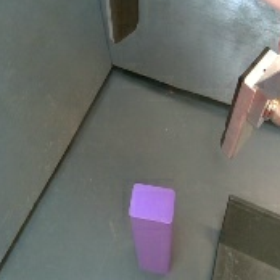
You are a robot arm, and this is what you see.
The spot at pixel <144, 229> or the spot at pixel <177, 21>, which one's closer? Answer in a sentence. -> Of the spot at pixel <177, 21> and the spot at pixel <144, 229>, the one in front from the camera's view is the spot at pixel <144, 229>.
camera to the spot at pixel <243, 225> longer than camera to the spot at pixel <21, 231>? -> no
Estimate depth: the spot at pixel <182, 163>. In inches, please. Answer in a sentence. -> Measured from the camera, the spot at pixel <182, 163> is 12.7 inches away.
